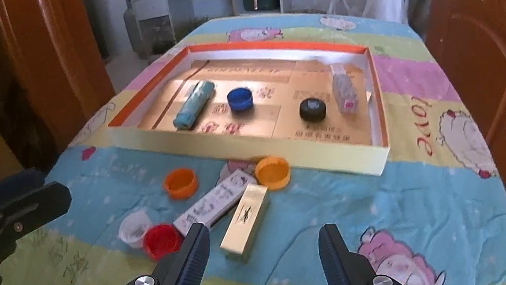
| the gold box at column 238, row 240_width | 2.1 cm |
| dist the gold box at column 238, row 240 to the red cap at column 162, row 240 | 6.6 cm |
